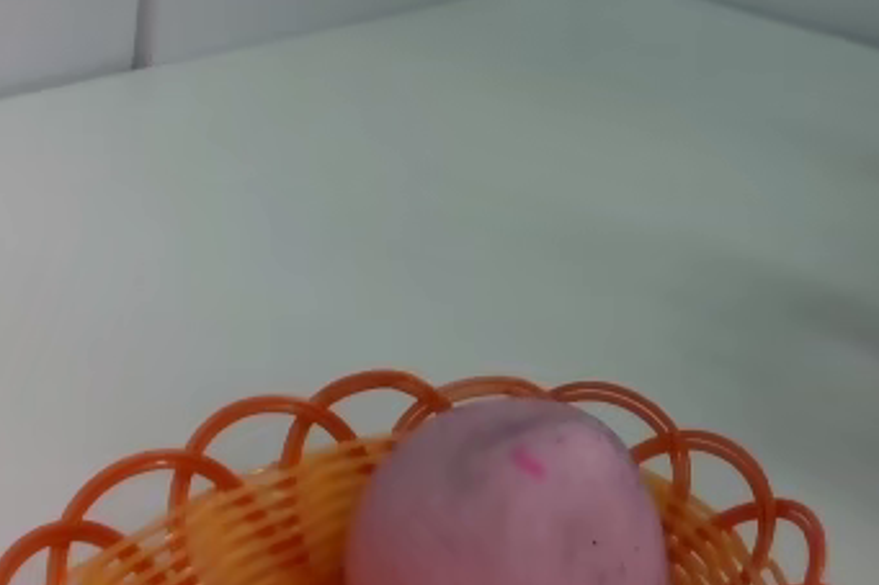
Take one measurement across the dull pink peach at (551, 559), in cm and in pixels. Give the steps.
Actual size: about 6.1 cm
Endpoints: (346, 559), (666, 559)
Size in pixels = 666 - 346 = 320 px
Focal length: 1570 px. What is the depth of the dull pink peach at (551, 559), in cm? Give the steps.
Depth = focal length * actual size / size in pixels = 1570 * 6.1 / 320 = 29.9 cm
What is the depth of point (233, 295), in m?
0.459
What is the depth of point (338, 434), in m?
0.330
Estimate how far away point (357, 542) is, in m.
0.301
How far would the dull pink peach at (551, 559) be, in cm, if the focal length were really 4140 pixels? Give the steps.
Depth = focal length * actual size / size in pixels = 4140 * 6.1 / 320 = 78.9 cm
